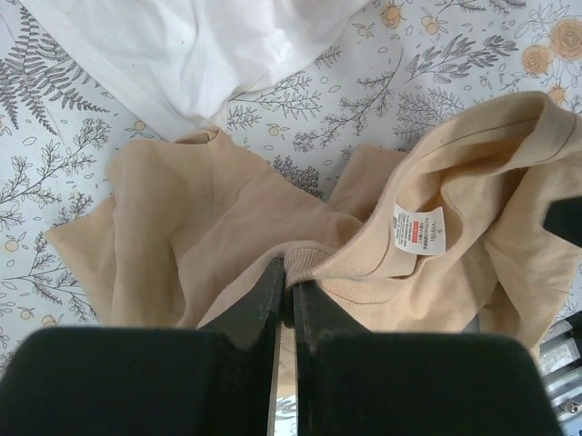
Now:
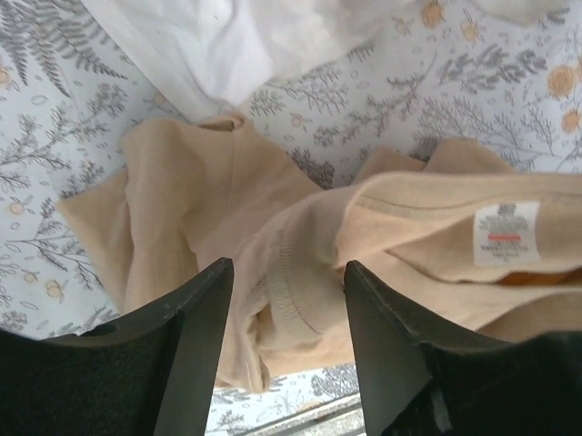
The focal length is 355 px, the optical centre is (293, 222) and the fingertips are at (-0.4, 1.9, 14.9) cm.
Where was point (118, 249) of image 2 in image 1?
[107, 272]
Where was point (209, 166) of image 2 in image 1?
[189, 180]
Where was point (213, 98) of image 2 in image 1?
[188, 117]
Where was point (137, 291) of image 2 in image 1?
[122, 305]
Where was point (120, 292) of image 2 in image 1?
[109, 312]
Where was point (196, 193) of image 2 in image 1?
[180, 207]
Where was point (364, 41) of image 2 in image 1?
[328, 48]
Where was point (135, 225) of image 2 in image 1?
[118, 243]
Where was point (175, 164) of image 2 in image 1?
[154, 180]
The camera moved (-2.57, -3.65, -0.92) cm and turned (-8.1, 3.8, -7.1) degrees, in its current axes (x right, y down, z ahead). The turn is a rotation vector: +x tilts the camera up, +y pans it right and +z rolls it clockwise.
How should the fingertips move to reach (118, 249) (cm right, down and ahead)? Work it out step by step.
Match in image 1: (107, 272)
Lens distortion: small
Without the rotation = (107, 272) rotated by (8.1, -3.8, 7.1) degrees = (75, 197)
Disparity in y = 197 - 249 = -52 px
Pixels from centre = 197 - 222 = -25 px
Depth = (focal length × move down - pixels from centre × move ahead) / disparity = (355 × (-3.65) - (-25) × (-0.92)) / (-52) = (-1295.75 - 23) / (-52) = -1318.75 / (-52) = 25.4 cm
Right of the camera = (x - centre x) × depth / focal length = (118 - 293) × 25.4 / 355 = -12.5 cm
Down from the camera = (y - centre y) × depth / focal length = (249 - 222) × 25.4 / 355 = 1.9 cm
Offset = (right, down, depth) - fingertips = (-12.5, 1.9, 25.4) - (-0.4, 1.9, 14.9) = (-12.1, 0.0, 10.5) cm
Between the fingers? no
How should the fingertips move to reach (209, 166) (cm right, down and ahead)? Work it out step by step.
Match in image 1: (189, 180)
Lens distortion: small
Without the rotation = (189, 180) rotated by (8.1, -3.8, 7.1) degrees = (169, 112)
Disparity in y = 112 - 166 = -54 px
Pixels from centre = 112 - 222 = -110 px
Depth = (focal length × move down - pixels from centre × move ahead) / disparity = (355 × (-3.65) - (-110) × (-0.92)) / (-54) = (-1295.75 - 101.2) / (-54) = -1396.95 / (-54) = 25.9 cm
Right of the camera = (x - centre x) × depth / focal length = (209 - 293) × 25.9 / 355 = -6.1 cm
Down from the camera = (y - centre y) × depth / focal length = (166 - 222) × 25.9 / 355 = -4.1 cm
Offset = (right, down, depth) - fingertips = (-6.1, -4.1, 25.9) - (-0.4, 1.9, 14.9) = (-5.7, -6.0, 11.0) cm
Between the fingers? no
